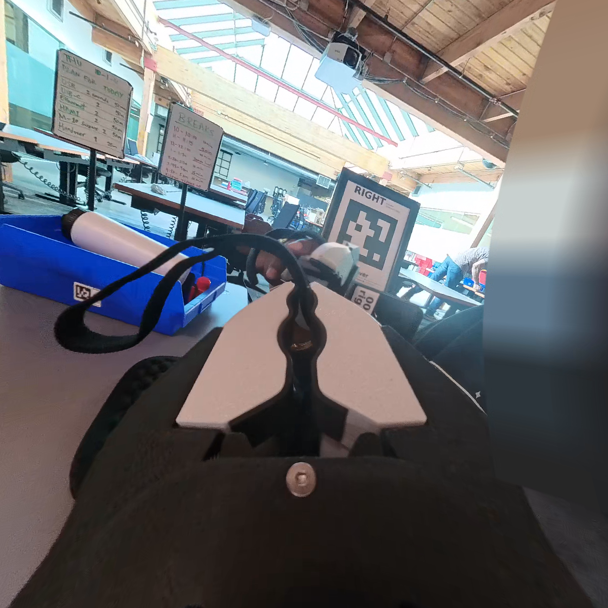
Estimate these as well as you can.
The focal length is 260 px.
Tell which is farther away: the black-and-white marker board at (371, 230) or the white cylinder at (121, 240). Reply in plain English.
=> Comparing the black-and-white marker board at (371, 230) with the white cylinder at (121, 240), the object at greater depth is the black-and-white marker board.
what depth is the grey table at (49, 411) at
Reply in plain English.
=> Measured from the camera, the grey table at (49, 411) is 0.245 m away.
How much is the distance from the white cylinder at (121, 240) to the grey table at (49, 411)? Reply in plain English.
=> The Euclidean distance from the white cylinder at (121, 240) to the grey table at (49, 411) measures 0.312 m.
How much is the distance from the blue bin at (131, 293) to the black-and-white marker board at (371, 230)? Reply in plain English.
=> A string stretched from the blue bin at (131, 293) to the black-and-white marker board at (371, 230) would measure 0.575 m.
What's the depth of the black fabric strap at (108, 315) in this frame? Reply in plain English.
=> The distance from the camera to the black fabric strap at (108, 315) comes out to 0.403 m.
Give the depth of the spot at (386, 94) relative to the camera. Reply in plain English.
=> The distance from the camera to the spot at (386, 94) is 3.688 m.
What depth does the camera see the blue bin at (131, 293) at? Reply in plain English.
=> The blue bin at (131, 293) sits 0.380 m from the camera.
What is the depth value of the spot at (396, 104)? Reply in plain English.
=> From where the picture was taken, the spot at (396, 104) is about 3.860 m away.
